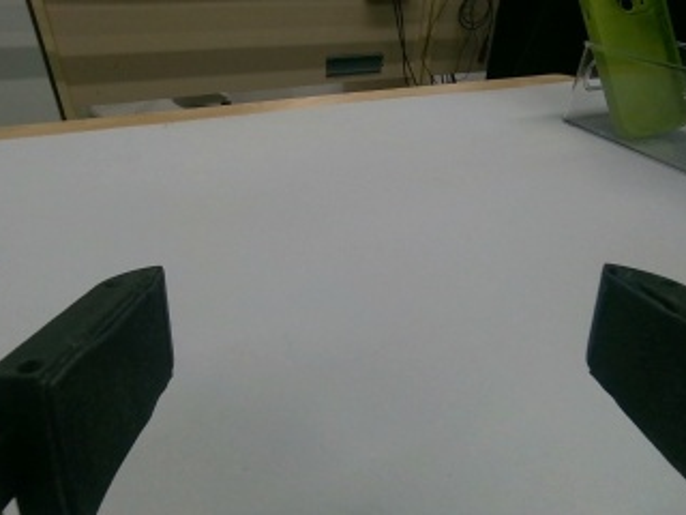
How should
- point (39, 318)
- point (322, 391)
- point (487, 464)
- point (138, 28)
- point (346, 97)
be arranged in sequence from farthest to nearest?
point (138, 28) → point (346, 97) → point (39, 318) → point (322, 391) → point (487, 464)

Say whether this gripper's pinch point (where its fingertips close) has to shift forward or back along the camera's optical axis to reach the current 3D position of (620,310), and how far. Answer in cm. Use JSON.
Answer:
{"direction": "back", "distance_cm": 2.5}

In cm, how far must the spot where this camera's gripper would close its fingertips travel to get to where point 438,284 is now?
13.6

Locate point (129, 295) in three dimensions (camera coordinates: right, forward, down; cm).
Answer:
(-3.6, 7.8, 0.6)

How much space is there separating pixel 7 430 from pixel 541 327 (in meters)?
0.21

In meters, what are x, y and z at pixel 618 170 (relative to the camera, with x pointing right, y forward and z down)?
(0.219, 0.375, -0.069)

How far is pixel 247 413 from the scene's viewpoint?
17.3 centimetres

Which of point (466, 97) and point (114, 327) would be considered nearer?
point (114, 327)

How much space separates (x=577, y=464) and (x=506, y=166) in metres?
0.26

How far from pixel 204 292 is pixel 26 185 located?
0.18 metres

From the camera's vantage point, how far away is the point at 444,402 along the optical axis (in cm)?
18.3

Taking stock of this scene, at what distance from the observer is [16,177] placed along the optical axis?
1.026ft

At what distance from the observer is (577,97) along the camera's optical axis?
1.472 ft

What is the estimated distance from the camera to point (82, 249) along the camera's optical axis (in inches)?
9.83

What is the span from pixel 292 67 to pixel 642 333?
5.110 ft

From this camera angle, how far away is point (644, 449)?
170 mm

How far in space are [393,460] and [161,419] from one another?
8.5cm

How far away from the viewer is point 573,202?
325 millimetres

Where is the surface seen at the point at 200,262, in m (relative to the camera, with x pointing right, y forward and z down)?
(-0.076, 0.247, 0.003)

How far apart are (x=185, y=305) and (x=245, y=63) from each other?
137.2 centimetres

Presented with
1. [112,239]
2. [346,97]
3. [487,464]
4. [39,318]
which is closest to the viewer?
[487,464]

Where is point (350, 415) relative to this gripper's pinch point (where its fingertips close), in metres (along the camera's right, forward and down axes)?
(-0.003, 0.061, 0.052)

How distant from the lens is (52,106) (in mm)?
1233

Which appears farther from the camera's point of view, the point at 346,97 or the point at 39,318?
the point at 346,97

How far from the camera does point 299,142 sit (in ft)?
1.28

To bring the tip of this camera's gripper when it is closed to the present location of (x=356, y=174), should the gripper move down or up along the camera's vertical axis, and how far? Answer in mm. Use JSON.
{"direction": "up", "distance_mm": 68}

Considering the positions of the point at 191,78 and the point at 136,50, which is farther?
the point at 191,78
